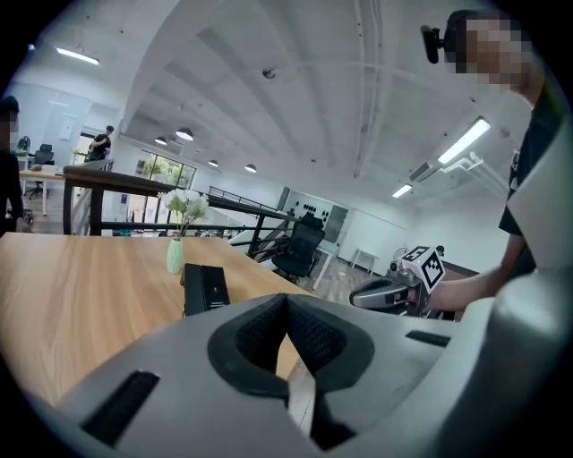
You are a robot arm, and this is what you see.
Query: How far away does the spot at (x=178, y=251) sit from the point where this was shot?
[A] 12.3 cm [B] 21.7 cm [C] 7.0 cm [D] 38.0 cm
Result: D
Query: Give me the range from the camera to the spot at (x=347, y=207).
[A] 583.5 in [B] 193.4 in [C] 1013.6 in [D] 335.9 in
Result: B
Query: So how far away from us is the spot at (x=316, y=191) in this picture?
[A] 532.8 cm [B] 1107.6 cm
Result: A
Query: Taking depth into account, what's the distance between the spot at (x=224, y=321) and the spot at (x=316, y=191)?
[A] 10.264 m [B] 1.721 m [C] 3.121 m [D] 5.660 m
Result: D
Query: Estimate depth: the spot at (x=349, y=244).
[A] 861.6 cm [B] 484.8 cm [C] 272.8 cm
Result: B
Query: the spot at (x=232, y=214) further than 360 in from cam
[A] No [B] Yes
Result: A
